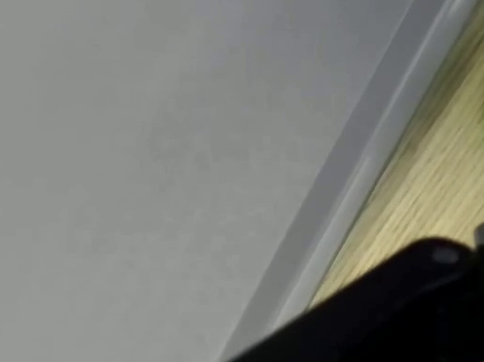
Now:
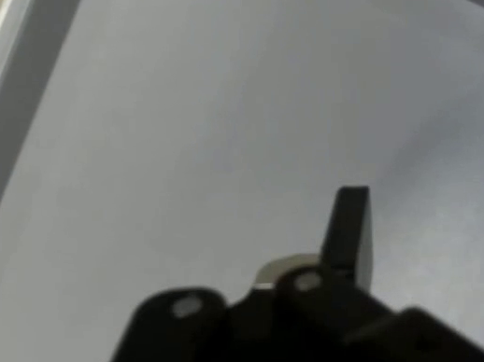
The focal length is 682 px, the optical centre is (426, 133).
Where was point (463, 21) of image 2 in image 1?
out of view
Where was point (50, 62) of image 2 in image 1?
out of view
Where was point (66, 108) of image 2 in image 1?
out of view
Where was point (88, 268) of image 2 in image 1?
out of view
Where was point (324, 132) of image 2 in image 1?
out of view
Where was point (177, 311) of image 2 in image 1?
on the gripper
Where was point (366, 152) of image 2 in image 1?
out of view
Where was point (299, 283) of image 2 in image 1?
on the gripper
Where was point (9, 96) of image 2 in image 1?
out of view
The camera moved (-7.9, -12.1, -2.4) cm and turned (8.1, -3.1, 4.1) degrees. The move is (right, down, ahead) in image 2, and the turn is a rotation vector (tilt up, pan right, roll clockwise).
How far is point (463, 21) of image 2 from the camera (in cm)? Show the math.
In image 1: out of view, so can't triangulate
Depth ≈ 27.0 cm
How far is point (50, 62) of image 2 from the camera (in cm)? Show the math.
In image 1: out of view, so can't triangulate
Depth ≈ 26.2 cm
